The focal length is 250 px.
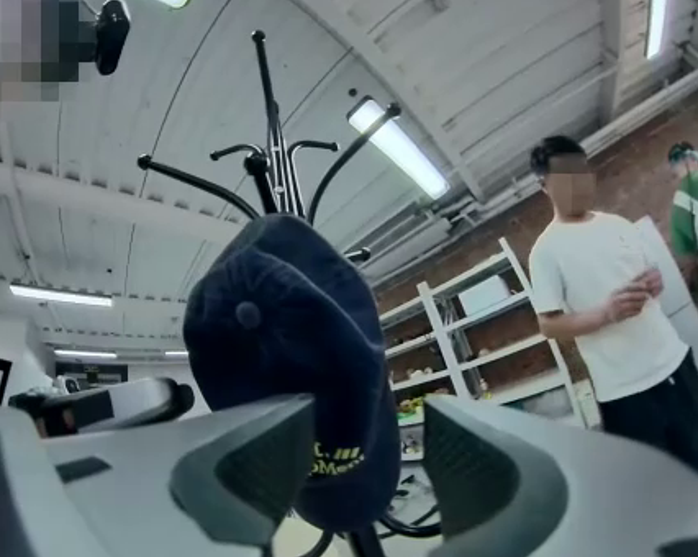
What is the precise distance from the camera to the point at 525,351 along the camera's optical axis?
2.308m

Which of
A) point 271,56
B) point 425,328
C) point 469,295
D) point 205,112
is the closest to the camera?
point 271,56

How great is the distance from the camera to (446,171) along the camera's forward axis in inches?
87.17

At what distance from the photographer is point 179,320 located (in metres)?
4.066

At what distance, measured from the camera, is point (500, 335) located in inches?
100.51

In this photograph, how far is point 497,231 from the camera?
9.005 feet

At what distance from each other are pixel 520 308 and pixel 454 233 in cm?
123.1

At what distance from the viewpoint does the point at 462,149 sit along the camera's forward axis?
85.21 inches

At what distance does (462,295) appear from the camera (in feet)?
7.821

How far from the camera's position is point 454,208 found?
270.4 cm

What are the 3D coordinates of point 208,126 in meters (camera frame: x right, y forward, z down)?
(-0.973, 1.429, -1.027)

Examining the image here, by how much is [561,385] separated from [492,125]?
8.999 feet

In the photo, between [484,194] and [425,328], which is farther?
[425,328]

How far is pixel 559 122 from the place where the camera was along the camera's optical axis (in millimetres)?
1916

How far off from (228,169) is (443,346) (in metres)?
2.561

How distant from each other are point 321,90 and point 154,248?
228.9cm

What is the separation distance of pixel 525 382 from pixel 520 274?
48.43 inches

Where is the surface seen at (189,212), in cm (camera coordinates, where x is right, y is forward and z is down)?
(-146.2, 202.8, -59.6)

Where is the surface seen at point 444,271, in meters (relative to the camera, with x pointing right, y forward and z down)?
(1.283, 3.170, -0.097)

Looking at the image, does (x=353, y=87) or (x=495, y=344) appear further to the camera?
(x=495, y=344)

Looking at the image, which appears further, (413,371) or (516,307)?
(413,371)

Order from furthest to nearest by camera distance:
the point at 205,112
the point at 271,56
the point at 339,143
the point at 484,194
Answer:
1. the point at 484,194
2. the point at 339,143
3. the point at 205,112
4. the point at 271,56

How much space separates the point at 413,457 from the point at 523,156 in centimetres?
376.5
